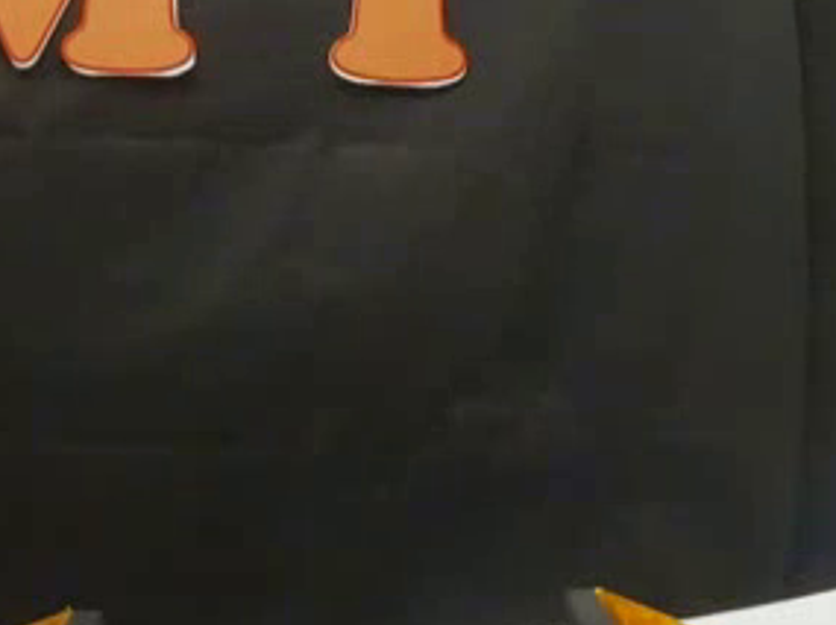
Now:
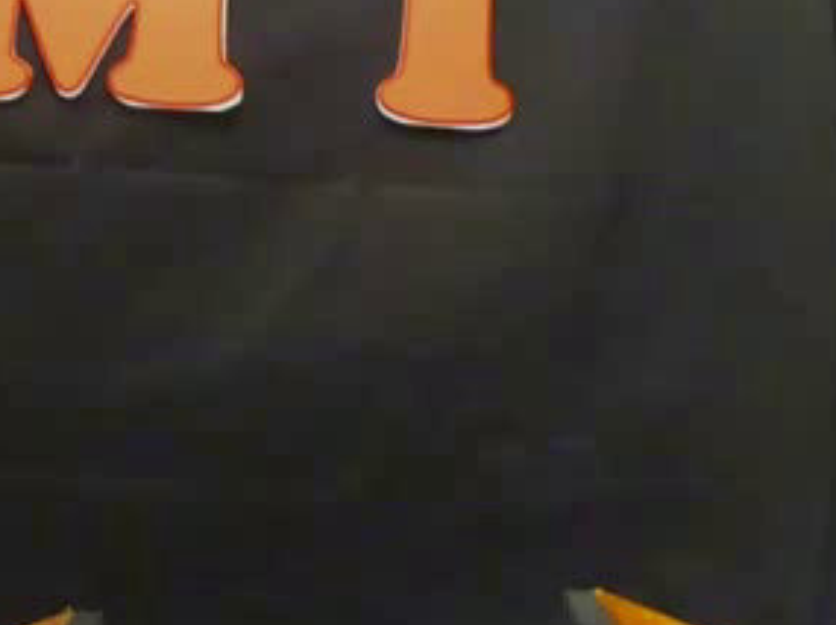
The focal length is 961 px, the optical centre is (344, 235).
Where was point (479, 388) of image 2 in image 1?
[442, 347]
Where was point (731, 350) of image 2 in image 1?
[695, 304]
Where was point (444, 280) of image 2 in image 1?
[403, 239]
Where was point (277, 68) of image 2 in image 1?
[229, 32]
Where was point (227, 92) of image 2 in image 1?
[180, 57]
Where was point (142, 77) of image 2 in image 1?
[95, 46]
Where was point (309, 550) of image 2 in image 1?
[279, 512]
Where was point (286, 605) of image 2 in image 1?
[259, 569]
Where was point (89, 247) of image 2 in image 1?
[49, 217]
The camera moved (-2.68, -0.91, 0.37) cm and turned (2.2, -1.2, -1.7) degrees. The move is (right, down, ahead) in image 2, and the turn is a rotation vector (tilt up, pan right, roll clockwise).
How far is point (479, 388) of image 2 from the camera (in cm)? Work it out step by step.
Same point in image 1: (442, 347)
Lens distortion: too large to triangulate
Depth ≈ 116.4 cm
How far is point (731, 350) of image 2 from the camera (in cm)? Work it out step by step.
Same point in image 1: (695, 304)
Lens distortion: too large to triangulate
Depth ≈ 117.5 cm
